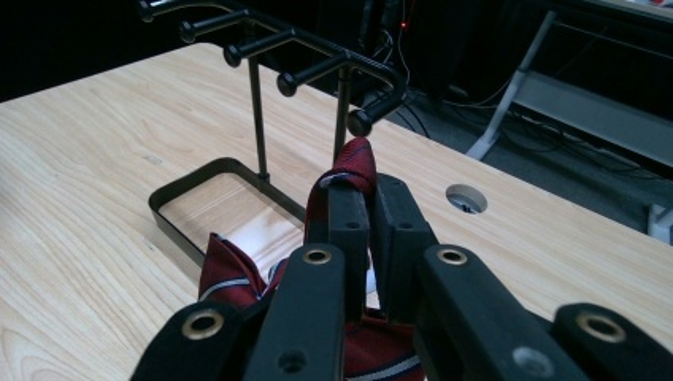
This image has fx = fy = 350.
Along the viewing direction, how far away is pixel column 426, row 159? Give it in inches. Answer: 17.9 in
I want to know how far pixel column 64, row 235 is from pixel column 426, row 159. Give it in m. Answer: 0.402 m
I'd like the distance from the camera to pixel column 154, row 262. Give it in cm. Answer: 30.1 cm
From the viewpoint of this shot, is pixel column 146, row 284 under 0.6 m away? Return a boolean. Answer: true
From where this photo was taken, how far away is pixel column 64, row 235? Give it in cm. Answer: 31.1 cm
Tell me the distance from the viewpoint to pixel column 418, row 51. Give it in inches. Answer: 69.4 in
